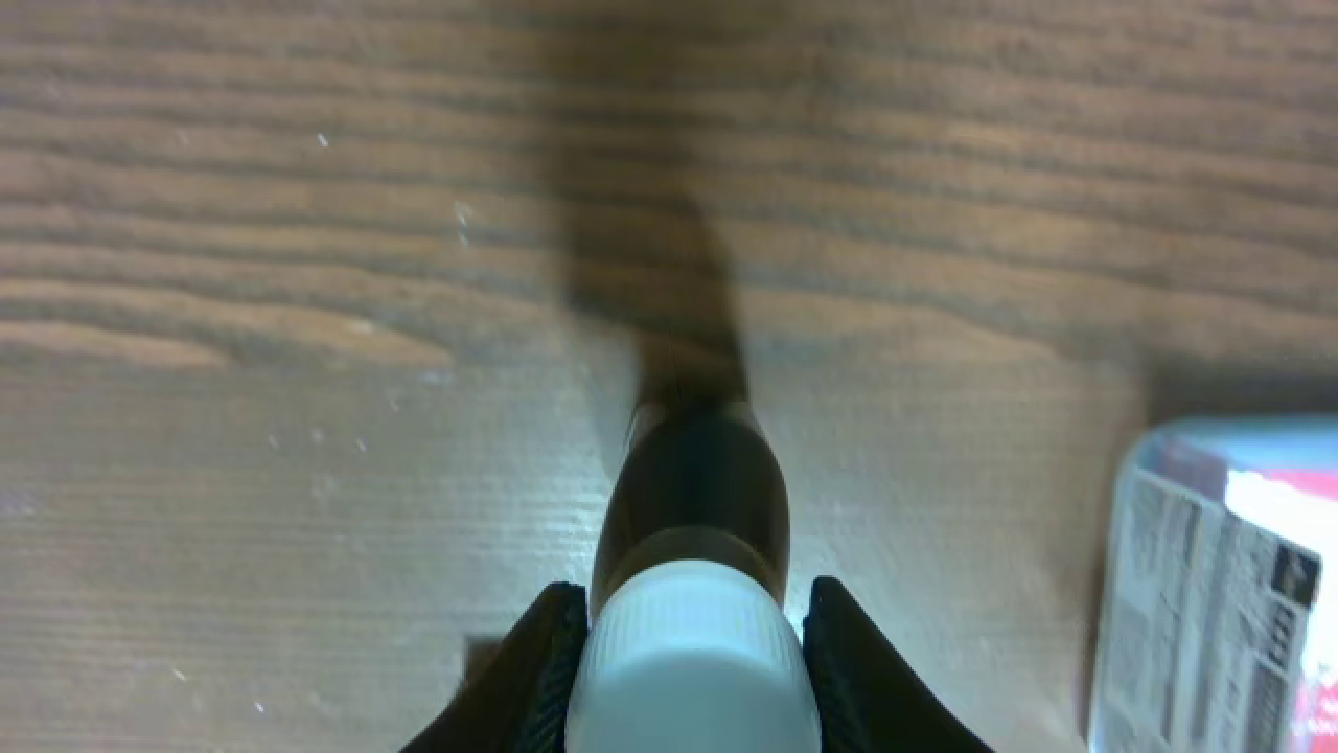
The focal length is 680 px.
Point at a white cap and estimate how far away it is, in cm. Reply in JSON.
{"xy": [695, 687], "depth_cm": 7.2}
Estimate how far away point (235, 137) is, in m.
0.167
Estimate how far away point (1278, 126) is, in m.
0.170
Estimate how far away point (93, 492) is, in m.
0.183
